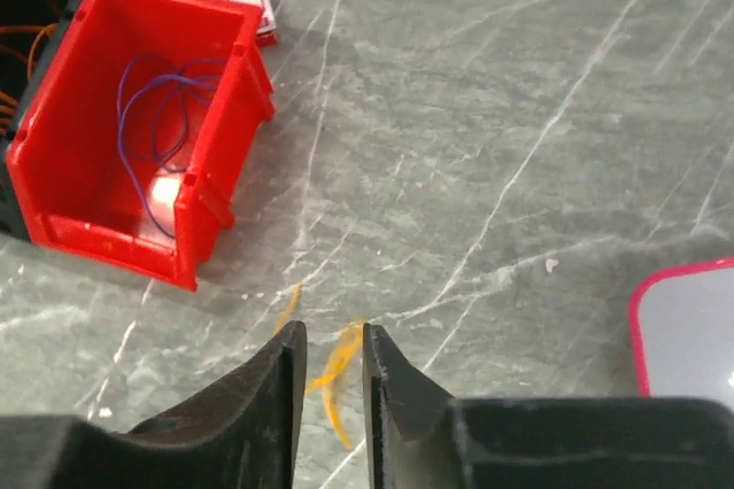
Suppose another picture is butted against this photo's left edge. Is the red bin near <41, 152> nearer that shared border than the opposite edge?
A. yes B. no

A

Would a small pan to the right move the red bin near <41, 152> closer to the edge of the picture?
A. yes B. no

A

